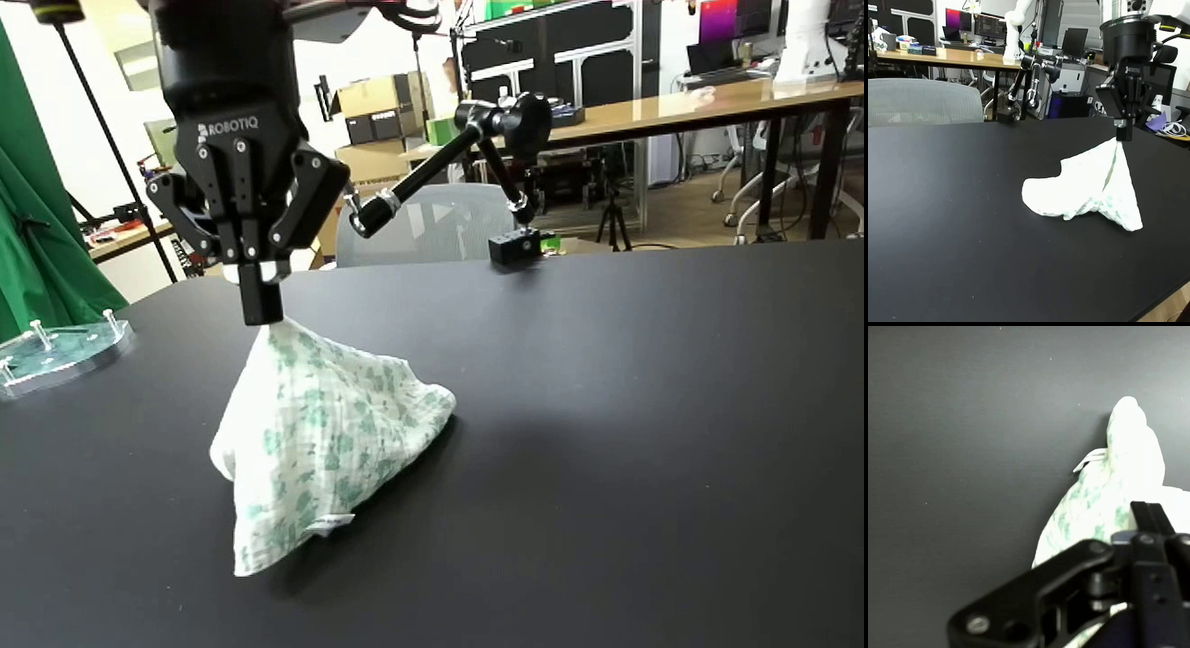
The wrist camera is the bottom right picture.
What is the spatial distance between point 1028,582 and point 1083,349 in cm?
26.5

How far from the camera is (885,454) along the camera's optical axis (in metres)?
0.340

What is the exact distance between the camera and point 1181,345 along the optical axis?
304mm

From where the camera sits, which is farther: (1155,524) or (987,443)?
(987,443)

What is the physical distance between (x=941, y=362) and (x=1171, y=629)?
0.313m

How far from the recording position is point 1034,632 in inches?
3.42

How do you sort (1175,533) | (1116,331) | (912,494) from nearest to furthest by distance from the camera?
(1175,533) < (1116,331) < (912,494)

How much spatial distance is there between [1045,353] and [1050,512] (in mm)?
143

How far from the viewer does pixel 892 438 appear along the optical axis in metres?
0.339

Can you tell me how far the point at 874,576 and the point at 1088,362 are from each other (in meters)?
0.272

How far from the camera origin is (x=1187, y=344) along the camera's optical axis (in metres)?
0.303

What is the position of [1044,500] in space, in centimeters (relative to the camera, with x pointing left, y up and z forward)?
(-1.4, -1.2, 32.3)

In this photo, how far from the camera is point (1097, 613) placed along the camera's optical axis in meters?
0.120

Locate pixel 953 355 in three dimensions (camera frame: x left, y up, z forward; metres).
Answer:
(0.066, 0.118, 0.330)

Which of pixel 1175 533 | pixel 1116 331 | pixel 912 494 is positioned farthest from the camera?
pixel 912 494

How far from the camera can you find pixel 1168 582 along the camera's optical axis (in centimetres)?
9.1

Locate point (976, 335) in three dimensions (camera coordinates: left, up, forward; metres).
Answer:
(0.045, 0.135, 0.327)

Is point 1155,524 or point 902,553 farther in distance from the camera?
point 902,553

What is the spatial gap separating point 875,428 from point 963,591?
16.6 centimetres

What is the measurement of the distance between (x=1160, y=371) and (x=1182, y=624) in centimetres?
28.2

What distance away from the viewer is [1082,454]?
31.8 cm

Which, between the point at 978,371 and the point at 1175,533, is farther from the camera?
the point at 978,371

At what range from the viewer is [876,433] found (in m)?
0.340
